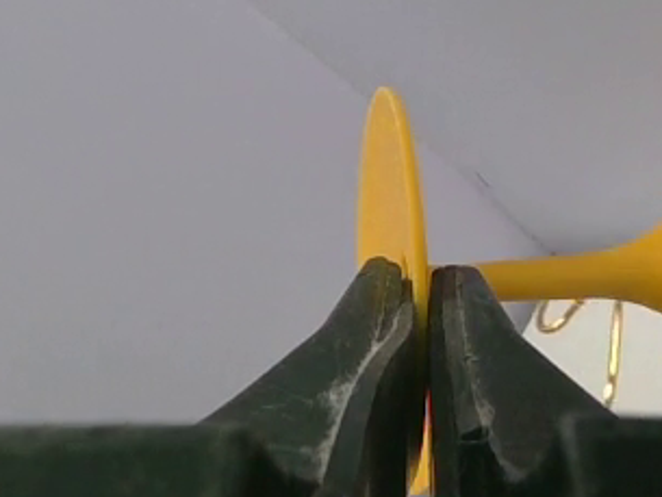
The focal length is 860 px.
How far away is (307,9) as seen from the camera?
0.96m

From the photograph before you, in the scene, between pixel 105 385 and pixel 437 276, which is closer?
pixel 437 276

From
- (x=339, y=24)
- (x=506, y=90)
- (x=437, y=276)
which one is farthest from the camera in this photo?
(x=339, y=24)

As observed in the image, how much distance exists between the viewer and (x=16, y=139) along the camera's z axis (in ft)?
2.92

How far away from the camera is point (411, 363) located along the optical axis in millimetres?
100

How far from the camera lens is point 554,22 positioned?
0.73 m

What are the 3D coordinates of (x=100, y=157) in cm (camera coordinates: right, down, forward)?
(-23.7, -9.7, 92.1)

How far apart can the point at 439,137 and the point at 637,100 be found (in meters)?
0.34

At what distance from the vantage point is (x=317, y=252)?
1018 millimetres

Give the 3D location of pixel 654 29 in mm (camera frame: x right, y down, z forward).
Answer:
(265, -179, 659)

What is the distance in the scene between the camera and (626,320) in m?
0.94

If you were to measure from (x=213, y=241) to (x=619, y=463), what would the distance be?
3.108 feet

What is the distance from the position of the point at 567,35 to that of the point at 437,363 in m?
0.70

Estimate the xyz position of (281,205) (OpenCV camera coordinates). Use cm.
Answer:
(-5.5, -5.2, 100.0)

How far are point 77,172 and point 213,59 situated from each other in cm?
19.2

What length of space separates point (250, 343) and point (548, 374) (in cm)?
91.2

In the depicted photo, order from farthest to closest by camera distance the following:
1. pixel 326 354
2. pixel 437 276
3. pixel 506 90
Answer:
1. pixel 506 90
2. pixel 437 276
3. pixel 326 354

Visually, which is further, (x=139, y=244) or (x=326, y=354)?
(x=139, y=244)

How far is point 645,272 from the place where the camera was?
0.15 m

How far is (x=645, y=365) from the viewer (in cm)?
87.3

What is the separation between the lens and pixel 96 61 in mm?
916

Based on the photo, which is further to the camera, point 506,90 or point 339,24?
point 339,24

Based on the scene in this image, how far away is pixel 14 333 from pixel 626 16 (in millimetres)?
655
